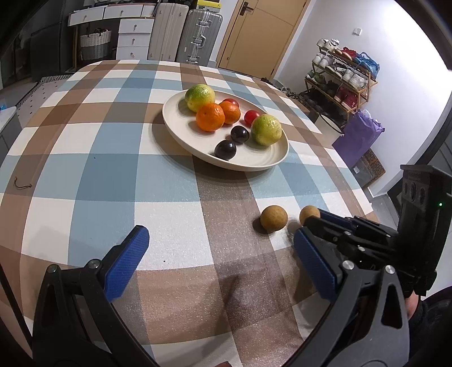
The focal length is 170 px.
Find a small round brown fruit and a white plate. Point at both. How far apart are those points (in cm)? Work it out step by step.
Small round brown fruit: at (273, 217), depth ≈ 16.0 cm
White plate: at (251, 155), depth ≈ 24.3 cm
Offset in the image plane ≈ 6.9 cm
Depth offset = 24.3 - 16.0 = 8.3 cm
Distance = sqrt(offset in the image plane^2 + depth offset^2) = sqrt(6.9^2 + 8.3^2) = 10.8 cm
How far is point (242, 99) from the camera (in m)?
0.314
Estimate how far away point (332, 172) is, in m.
0.310
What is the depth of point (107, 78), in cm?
28.7
